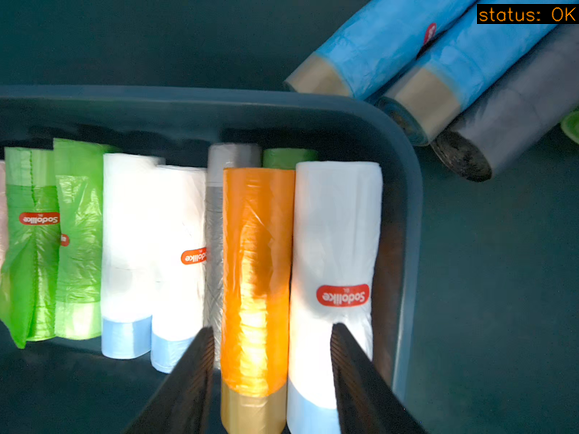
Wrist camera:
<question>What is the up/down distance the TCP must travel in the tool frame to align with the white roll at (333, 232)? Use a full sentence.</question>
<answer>In the end effector frame, the vertical misalignment between the approach axis and the white roll at (333, 232) is 2.2 centimeters up.</answer>
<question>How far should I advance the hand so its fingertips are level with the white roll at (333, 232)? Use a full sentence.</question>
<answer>The approach depth from the fingertips to the white roll at (333, 232) is about 4.3 centimeters.</answer>
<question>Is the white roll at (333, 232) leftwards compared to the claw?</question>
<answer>No.</answer>
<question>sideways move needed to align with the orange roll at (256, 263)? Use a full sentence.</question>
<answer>The horizontal offset in the image from the tool tip to the orange roll at (256, 263) is 0.8 centimeters to the left.</answer>
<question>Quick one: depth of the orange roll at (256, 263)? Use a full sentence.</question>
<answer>The camera is separated from the orange roll at (256, 263) by 13.6 centimeters.</answer>
